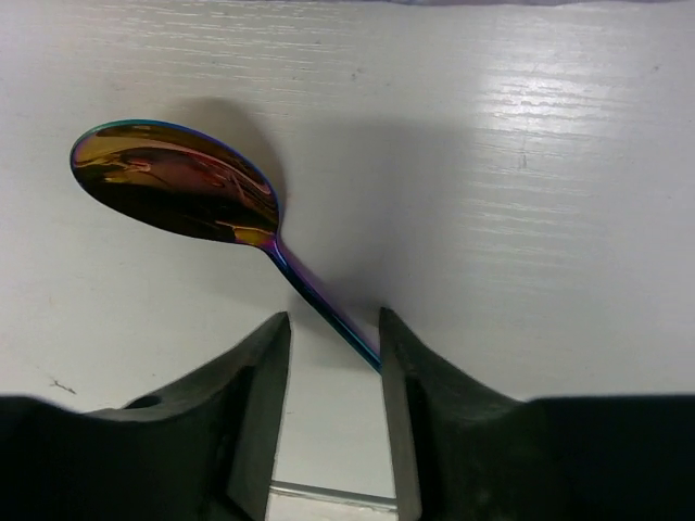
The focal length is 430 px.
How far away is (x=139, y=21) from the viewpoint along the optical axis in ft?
0.318

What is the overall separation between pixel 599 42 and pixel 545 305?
3.03 inches

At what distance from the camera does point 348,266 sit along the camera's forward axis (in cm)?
13.6

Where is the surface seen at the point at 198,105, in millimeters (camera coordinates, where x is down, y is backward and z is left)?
(-40, -108, 38)

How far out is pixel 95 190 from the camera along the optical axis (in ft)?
0.366

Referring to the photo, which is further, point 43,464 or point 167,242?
point 167,242

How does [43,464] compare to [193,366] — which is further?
[193,366]

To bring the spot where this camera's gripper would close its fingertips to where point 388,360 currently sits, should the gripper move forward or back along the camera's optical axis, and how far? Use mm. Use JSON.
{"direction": "back", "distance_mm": 30}

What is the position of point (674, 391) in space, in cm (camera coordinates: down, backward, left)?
(4.6, -15.3, -11.8)

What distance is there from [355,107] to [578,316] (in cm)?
9.6

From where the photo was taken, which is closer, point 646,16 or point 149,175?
point 646,16

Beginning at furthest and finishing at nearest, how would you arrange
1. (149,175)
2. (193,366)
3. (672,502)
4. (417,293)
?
1. (193,366)
2. (417,293)
3. (149,175)
4. (672,502)

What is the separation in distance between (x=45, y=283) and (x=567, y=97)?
0.182 m

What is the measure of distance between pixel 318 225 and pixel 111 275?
82 mm

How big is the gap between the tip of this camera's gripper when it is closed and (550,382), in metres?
0.084

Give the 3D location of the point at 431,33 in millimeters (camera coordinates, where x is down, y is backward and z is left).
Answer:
(-49, -91, -17)

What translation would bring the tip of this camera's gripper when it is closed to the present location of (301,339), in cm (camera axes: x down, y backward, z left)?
(0.9, -1.2, 1.3)

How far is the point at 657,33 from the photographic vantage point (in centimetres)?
8.5

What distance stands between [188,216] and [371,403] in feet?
0.364

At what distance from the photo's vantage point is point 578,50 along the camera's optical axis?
0.292 ft

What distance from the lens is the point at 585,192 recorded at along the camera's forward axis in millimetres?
110

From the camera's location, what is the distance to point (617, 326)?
137 millimetres

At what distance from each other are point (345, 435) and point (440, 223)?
0.126 meters

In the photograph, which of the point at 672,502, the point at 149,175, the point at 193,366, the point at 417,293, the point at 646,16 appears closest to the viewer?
the point at 672,502

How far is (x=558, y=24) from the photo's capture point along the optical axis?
86mm

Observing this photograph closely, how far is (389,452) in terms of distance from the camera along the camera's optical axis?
205 millimetres

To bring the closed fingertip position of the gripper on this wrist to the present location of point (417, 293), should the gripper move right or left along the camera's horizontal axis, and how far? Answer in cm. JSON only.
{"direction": "right", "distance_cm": 2.7}
